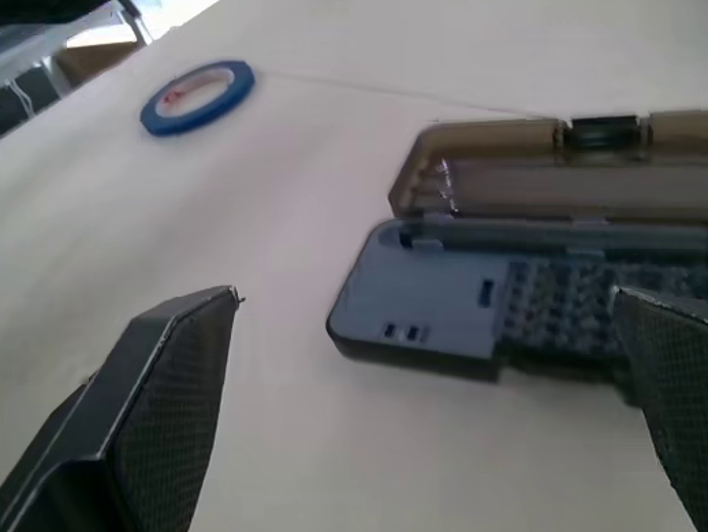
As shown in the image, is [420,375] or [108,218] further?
[108,218]

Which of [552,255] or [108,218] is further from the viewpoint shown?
[108,218]

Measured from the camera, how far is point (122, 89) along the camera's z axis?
2.032ft

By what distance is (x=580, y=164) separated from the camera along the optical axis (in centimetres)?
28.7

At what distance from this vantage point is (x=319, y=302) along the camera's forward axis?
0.28 metres

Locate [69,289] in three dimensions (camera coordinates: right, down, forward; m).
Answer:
(-0.193, 0.016, 0.360)

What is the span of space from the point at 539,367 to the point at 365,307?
0.08m

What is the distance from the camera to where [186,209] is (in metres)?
0.39

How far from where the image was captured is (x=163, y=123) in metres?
0.49

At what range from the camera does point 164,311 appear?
0.258 ft

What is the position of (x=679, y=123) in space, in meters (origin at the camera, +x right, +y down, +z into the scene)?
(0.170, -0.074, 0.284)

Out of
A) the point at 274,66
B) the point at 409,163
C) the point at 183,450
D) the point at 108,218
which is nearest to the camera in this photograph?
the point at 183,450

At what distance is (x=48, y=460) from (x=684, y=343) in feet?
0.27

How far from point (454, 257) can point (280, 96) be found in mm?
289

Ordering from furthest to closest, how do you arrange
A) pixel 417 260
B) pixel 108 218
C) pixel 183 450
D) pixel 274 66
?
pixel 274 66, pixel 108 218, pixel 417 260, pixel 183 450

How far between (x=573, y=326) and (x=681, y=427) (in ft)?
0.45

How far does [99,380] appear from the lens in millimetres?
64

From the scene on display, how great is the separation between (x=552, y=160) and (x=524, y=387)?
5.58 inches

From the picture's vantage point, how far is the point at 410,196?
1.002 ft

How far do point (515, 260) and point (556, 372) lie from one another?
0.05 metres

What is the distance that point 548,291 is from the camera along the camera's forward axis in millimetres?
225

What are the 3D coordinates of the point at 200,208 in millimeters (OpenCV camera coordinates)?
(-109, -41, 382)
